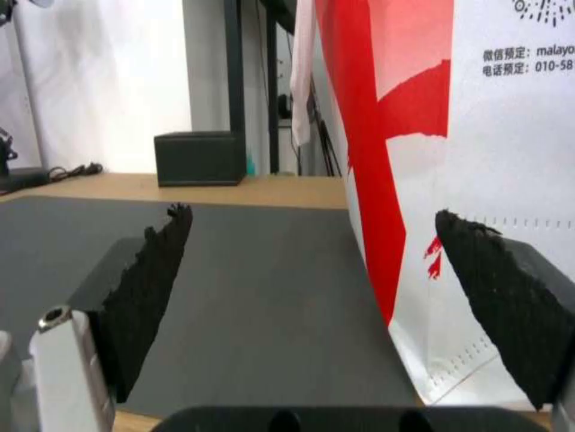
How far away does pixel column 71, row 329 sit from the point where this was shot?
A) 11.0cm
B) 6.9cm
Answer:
B
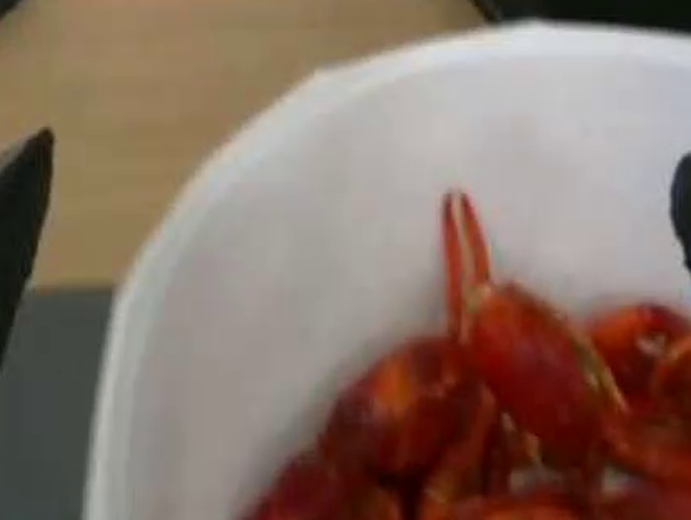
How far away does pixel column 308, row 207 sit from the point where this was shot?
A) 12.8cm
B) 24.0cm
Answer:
B
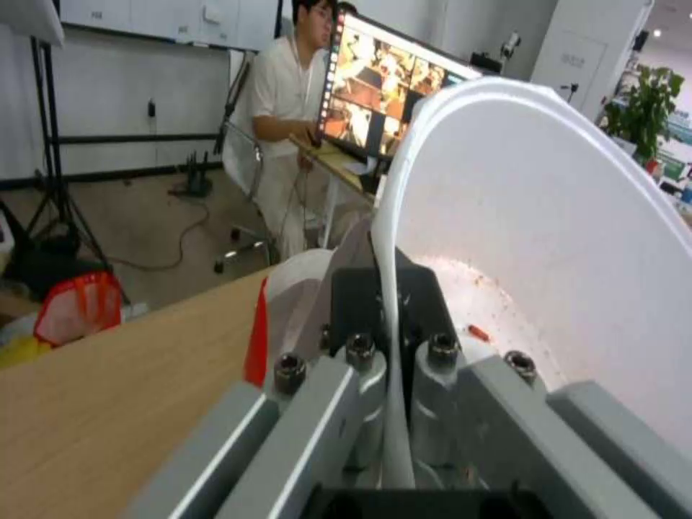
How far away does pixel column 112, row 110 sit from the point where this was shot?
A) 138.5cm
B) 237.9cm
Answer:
B
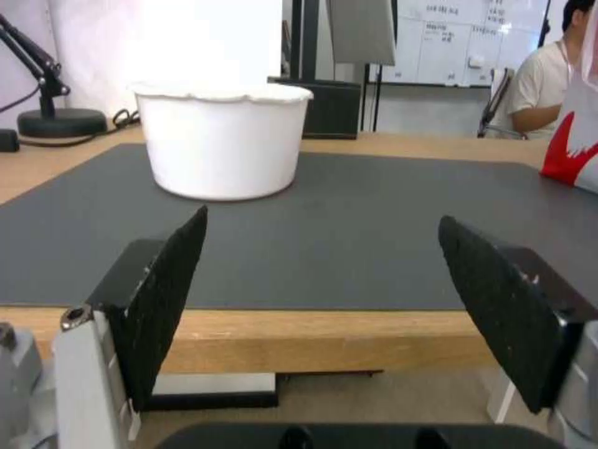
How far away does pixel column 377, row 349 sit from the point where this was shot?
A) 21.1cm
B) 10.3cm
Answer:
A
